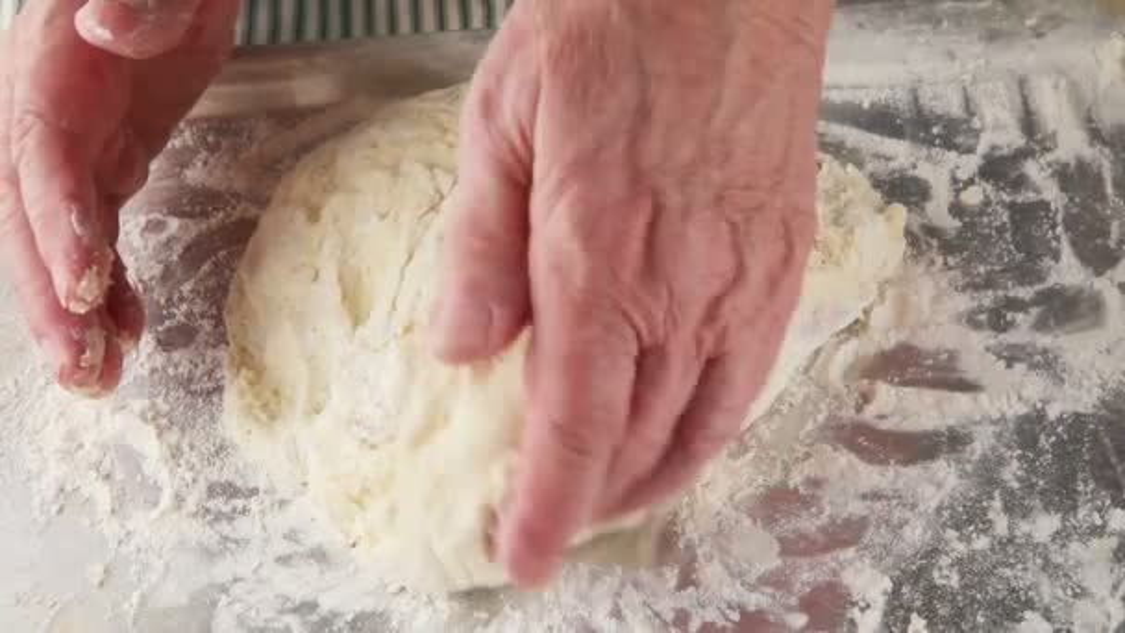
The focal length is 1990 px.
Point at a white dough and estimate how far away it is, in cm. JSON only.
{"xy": [376, 356], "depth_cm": 61.6}
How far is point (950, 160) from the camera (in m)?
0.696
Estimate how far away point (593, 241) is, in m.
0.511
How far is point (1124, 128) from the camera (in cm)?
70.1
